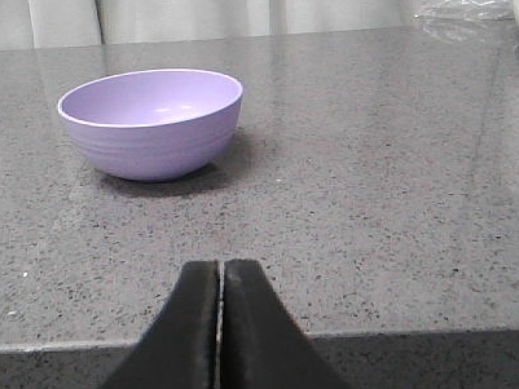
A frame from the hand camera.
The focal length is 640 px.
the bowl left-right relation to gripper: left
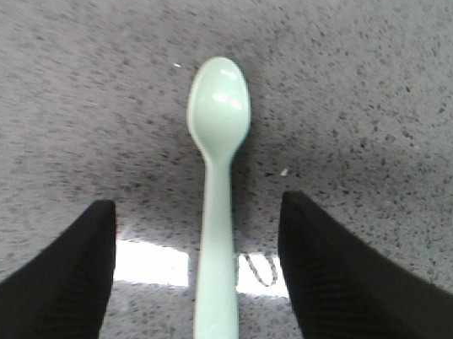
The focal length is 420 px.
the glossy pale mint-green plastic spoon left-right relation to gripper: right
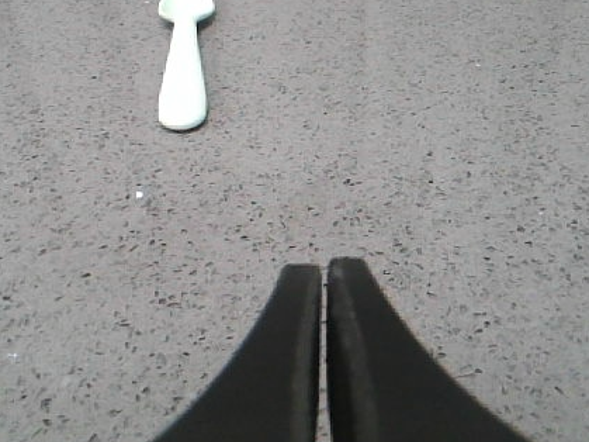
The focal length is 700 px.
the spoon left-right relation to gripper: left
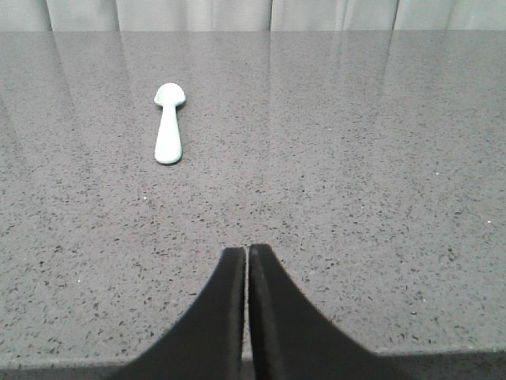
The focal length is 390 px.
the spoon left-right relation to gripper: left
